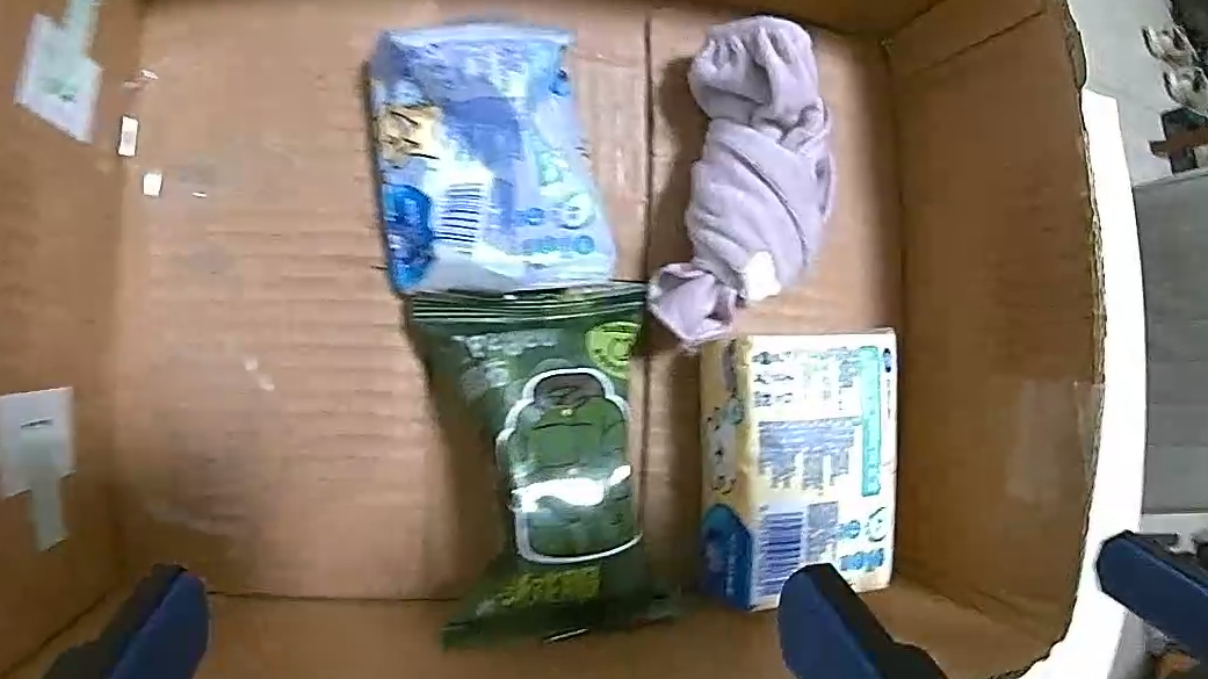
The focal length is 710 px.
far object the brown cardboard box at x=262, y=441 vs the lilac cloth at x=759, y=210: The brown cardboard box.
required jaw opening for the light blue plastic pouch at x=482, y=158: 3.0 in.
